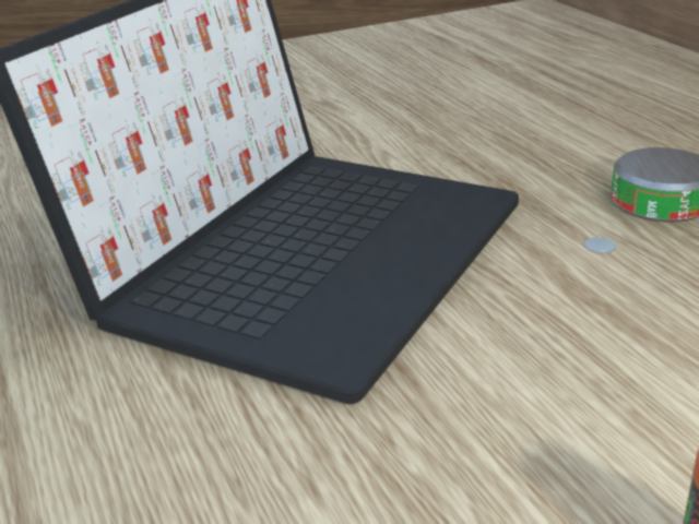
> How far is the coin at [600, 246] from where the picture was taken? Use meters. Roughly is fine.
0.74 m
> What's the distance between the can at [658, 183] and the coin at [600, 246]? Use meters. Roughly is fine.
0.08 m
> what is distance of the can at [658, 183] to the camera
Use meters. Roughly is fine.
0.76 m
> Farther one, the laptop at [228, 199] or the spot at [505, 309]?
the laptop at [228, 199]
